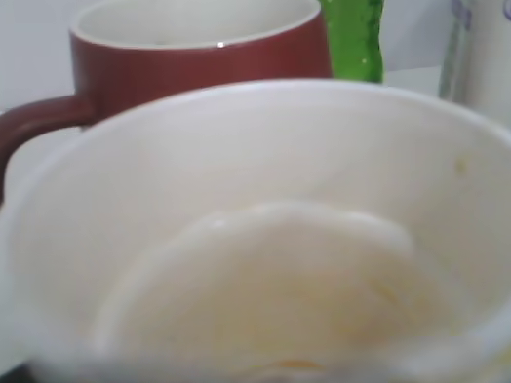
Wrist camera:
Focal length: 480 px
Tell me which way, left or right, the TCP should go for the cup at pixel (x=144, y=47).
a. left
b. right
a. left

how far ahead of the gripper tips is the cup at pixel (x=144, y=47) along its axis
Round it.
1 inch

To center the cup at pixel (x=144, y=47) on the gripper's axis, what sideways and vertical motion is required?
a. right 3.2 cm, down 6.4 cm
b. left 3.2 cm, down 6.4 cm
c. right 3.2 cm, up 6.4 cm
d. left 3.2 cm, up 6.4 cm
d. left 3.2 cm, up 6.4 cm

